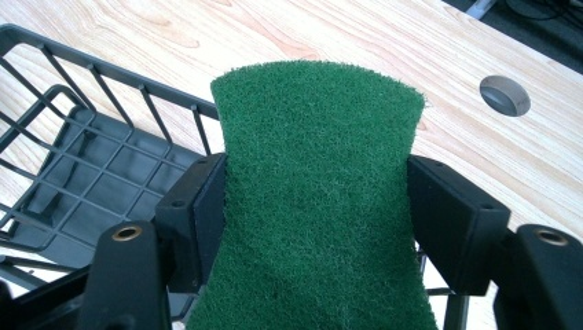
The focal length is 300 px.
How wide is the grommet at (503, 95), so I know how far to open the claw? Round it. 0.05 m
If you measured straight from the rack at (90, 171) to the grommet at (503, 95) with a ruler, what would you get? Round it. 0.37 m
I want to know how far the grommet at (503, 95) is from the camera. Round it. 0.30 m
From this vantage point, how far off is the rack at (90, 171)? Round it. 0.19 m
